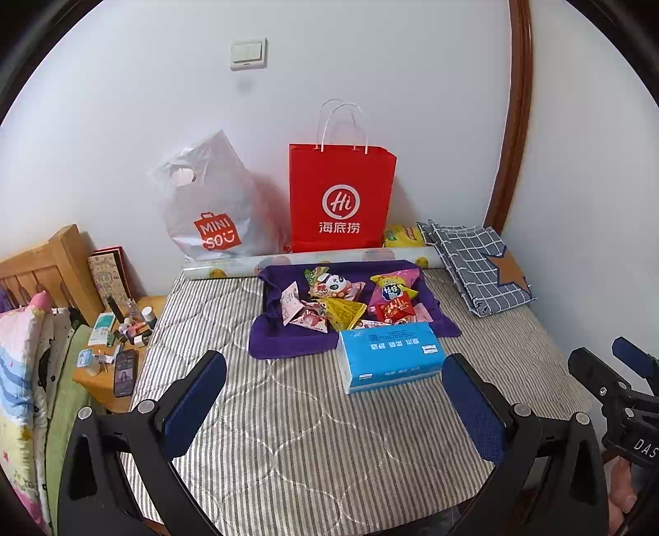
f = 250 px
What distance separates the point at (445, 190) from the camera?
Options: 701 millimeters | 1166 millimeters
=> 701 millimeters
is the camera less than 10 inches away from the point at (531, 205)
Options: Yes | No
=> No
